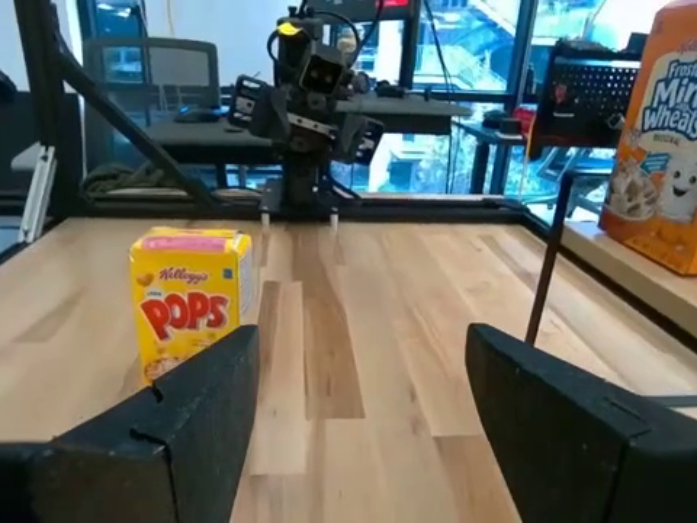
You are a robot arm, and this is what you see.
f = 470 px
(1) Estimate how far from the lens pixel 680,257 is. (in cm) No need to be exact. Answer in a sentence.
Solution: The z-distance from the camera to pixel 680,257 is 24 centimetres.
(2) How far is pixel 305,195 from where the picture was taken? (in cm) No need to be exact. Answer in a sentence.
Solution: The camera sees pixel 305,195 at a depth of 74 centimetres.
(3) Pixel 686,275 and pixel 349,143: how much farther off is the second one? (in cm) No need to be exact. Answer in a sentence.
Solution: From the camera, pixel 349,143 is more distant than pixel 686,275 by 32 centimetres.
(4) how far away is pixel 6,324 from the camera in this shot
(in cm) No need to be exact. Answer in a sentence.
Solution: The range from the camera to pixel 6,324 is 43 centimetres.
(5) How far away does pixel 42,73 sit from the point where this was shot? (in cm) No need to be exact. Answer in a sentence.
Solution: The estimated depth of pixel 42,73 from the camera is 63 centimetres.
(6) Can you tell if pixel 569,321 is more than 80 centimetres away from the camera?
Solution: No
